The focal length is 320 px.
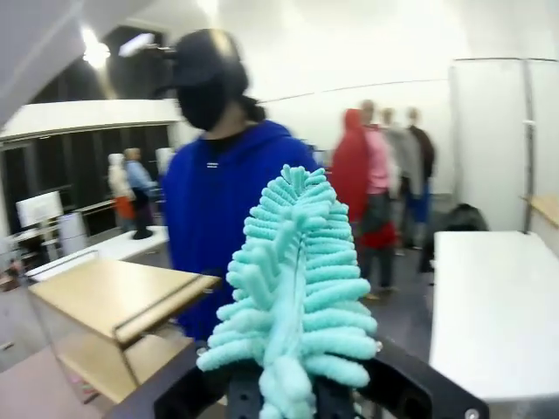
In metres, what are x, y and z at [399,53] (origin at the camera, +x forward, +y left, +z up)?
(4.581, -2.036, 2.781)

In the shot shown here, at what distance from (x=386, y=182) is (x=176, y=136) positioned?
22.640 feet

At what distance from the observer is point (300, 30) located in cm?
505.8

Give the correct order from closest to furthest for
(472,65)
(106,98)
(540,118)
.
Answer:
(540,118) → (472,65) → (106,98)

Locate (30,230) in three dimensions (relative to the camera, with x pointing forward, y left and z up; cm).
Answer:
(420.2, 429.0, -21.9)

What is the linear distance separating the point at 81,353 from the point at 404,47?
5689mm

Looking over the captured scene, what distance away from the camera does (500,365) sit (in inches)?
21.88

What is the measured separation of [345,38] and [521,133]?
3426mm

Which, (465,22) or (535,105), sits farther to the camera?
(465,22)

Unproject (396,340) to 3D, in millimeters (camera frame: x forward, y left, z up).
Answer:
(1880, -770, -813)

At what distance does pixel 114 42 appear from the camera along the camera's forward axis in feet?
19.43

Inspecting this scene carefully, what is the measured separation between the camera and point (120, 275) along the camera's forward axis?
0.53 m

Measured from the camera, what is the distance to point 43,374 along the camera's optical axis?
2.240 feet

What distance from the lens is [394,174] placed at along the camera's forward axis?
2549mm

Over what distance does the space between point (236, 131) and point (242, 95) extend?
0.09 m

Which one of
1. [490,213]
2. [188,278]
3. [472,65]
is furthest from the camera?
[490,213]

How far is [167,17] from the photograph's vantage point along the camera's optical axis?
581.9 cm

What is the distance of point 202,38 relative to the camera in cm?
62.0

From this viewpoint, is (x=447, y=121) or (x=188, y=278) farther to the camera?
(x=447, y=121)

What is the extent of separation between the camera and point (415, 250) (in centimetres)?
327.0

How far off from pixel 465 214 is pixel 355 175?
0.86m

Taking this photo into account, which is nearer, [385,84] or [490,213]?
[490,213]

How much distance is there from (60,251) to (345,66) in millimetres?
6038
